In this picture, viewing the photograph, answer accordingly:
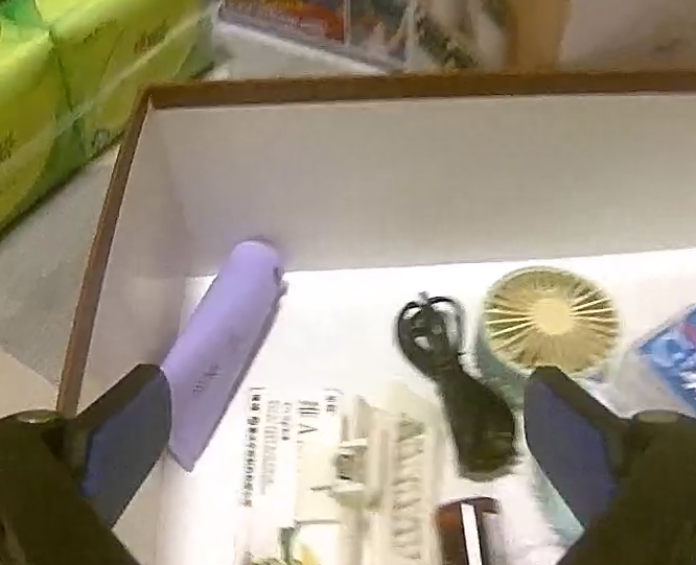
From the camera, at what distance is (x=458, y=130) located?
326 millimetres

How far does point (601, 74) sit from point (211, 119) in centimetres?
16.5

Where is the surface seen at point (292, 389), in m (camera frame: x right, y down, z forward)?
(-0.025, 0.048, 0.346)

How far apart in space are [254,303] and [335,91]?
0.101 meters

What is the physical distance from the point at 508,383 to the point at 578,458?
0.694ft

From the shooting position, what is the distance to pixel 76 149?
43.0 cm

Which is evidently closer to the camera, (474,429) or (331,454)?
(331,454)

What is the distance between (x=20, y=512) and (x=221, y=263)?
12.06 inches

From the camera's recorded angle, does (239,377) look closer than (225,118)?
No

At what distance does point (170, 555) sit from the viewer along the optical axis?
0.289 meters

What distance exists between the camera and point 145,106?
0.305m

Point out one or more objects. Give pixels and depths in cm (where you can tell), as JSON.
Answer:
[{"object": "black coiled cable", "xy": [459, 375]}, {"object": "purple case", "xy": [229, 354], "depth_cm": 33.0}, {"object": "small green handheld fan", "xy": [550, 318], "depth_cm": 32.6}]

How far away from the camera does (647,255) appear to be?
0.392 m

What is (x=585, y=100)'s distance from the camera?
317 millimetres

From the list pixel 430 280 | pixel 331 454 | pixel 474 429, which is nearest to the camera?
pixel 331 454

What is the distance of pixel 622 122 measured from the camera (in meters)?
0.327

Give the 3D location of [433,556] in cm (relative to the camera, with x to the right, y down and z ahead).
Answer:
(3.0, 9.8, 26.7)

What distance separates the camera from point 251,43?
1.770ft
